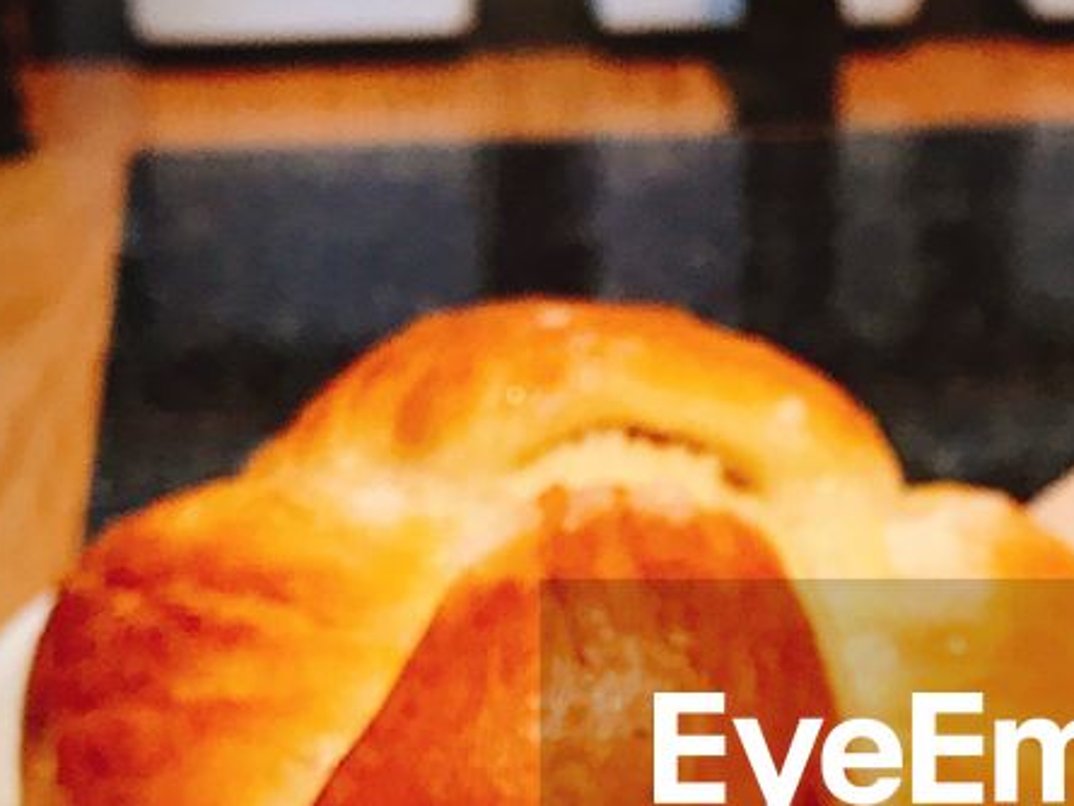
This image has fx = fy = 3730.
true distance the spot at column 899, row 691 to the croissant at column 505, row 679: 5.2 centimeters
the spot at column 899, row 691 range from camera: 45.7 centimeters
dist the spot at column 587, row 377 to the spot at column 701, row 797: 7.3 centimeters
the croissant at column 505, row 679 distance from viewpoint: 43.4 centimeters
